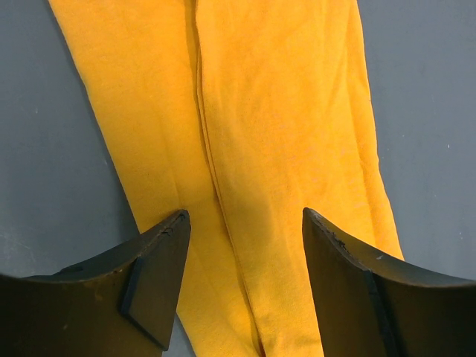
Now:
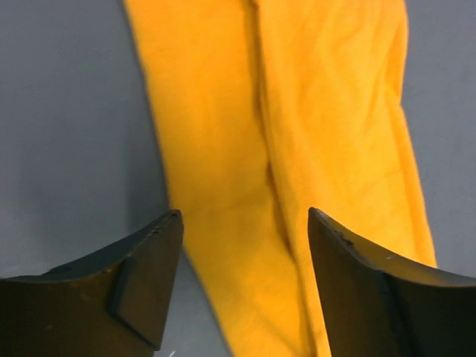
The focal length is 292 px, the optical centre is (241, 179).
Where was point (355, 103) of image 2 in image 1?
[308, 97]
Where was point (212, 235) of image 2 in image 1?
hidden
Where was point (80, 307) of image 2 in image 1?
on the gripper
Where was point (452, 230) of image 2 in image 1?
[419, 230]
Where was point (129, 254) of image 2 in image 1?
on the gripper
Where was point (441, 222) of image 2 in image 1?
[407, 222]
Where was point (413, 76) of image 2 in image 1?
[373, 70]
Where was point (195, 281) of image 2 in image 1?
hidden
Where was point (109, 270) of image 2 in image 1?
on the gripper
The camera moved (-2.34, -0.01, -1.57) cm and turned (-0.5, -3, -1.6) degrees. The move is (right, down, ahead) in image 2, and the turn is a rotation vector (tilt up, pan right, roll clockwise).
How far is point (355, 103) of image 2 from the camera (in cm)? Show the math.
Same point in image 1: (308, 97)
Lens distortion: small
With the camera's turn undone = (308, 97) rotated by (0.5, 3, 1.6) degrees = (327, 95)
Parallax in x = 327 - 355 = -28 px
Pixels from centre = 327 - 241 = 86 px
Depth = (focal length × move right - pixels from centre × move ahead) / parallax = (292 × (-2.34) - 86 × (-1.57)) / (-28) = (-683.28 - (-135.02)) / (-28) = -548.26 / (-28) = 19.6 cm
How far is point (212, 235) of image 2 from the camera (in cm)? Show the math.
Same point in image 1: hidden, so can't triangulate
Estimated depth ≈ 15.8 cm
